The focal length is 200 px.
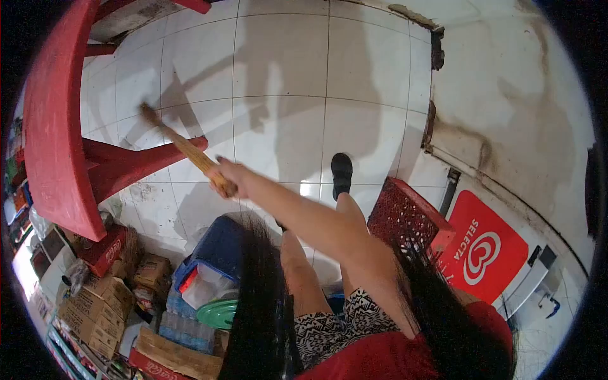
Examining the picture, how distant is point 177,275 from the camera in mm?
765

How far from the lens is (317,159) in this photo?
2.886 feet

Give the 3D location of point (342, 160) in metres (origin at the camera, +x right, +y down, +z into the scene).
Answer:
(0.180, -0.150, 0.880)

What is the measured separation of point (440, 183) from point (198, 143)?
1.326 m

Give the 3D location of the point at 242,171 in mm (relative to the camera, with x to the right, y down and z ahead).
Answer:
(-101, -36, 311)

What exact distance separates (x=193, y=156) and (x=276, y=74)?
54.4cm

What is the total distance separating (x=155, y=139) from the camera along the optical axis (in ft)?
2.336

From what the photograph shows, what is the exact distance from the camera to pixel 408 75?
0.706 metres

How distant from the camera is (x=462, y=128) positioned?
1.965 ft

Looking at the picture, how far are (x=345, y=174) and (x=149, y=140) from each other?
3.366ft

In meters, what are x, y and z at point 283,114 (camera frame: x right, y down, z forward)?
(-0.087, -0.333, 0.777)

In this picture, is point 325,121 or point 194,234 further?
point 194,234

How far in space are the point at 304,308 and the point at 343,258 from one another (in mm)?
281

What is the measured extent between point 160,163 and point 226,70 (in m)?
0.485

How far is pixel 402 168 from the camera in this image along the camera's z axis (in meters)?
0.937

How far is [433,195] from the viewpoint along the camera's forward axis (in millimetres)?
1141

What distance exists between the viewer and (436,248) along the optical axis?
0.566 meters

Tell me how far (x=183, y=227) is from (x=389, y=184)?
1.180 metres

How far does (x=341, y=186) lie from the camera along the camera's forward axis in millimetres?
910
